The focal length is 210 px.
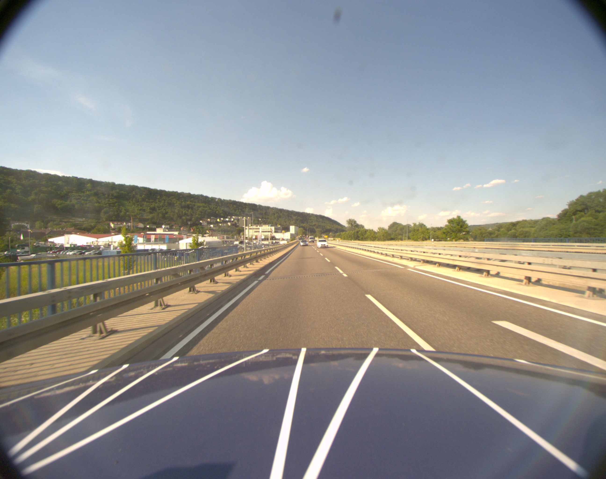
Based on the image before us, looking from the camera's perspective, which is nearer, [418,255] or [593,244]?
[418,255]

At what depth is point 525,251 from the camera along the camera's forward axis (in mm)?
16289

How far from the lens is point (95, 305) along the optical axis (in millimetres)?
3204

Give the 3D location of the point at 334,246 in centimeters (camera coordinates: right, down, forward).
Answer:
(738, 112, 5128)

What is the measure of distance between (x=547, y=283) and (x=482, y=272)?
1952 millimetres

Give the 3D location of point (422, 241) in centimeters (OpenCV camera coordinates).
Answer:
(3468, -23, 6220)

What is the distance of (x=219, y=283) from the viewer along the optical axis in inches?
316

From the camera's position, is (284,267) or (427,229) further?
(427,229)

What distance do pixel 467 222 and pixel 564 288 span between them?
50.2m

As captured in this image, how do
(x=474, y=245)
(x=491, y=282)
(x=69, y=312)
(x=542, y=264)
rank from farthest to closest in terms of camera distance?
(x=474, y=245)
(x=491, y=282)
(x=542, y=264)
(x=69, y=312)

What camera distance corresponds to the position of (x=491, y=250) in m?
19.2

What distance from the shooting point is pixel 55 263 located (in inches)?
1583

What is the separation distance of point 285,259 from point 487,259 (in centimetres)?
1289

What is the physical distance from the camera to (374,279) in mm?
9578

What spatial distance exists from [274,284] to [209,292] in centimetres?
229

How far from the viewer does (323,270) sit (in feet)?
41.7

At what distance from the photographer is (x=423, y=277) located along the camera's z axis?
9733 mm

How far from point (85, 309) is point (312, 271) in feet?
33.8

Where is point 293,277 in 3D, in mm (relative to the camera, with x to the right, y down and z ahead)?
(-474, 1584, 9440)

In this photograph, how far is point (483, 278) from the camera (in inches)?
326

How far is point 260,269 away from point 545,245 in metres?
21.3

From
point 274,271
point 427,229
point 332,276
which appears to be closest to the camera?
point 332,276

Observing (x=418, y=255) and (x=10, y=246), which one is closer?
(x=418, y=255)
